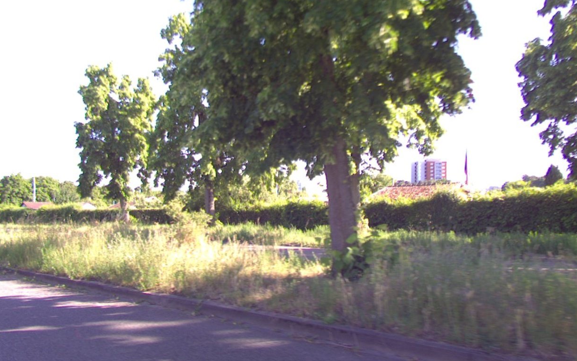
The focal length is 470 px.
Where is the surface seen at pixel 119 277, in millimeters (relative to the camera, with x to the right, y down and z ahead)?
(-3252, 1807, 8832)

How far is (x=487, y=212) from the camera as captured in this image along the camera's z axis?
2368 centimetres

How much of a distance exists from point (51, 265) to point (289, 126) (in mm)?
7289

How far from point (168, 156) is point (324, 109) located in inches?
1068

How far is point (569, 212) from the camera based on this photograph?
2130cm

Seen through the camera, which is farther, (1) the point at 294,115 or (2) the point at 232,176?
(2) the point at 232,176

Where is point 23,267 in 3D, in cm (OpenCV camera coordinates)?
(-664, 211, 1141)

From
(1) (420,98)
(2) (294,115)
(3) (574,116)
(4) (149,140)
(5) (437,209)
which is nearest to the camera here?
(2) (294,115)

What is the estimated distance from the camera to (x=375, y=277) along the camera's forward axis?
713cm

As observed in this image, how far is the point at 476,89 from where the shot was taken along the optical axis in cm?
695

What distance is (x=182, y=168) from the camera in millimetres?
32293

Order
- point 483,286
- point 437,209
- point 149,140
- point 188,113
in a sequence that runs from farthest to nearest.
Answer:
point 149,140 → point 188,113 → point 437,209 → point 483,286

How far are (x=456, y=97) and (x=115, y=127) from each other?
35905mm

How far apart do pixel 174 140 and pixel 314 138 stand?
88.0 ft

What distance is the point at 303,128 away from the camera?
7376 mm

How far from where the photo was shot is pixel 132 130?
42.7 m

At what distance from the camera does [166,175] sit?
34.9 meters

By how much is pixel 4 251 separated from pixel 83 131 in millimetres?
26884

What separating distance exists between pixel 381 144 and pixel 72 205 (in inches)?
2317

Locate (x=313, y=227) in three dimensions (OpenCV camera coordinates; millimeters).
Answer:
(1580, 2986, 30222)

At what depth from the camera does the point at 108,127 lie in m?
38.5

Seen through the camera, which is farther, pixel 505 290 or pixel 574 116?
pixel 574 116

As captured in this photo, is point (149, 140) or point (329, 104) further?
point (149, 140)
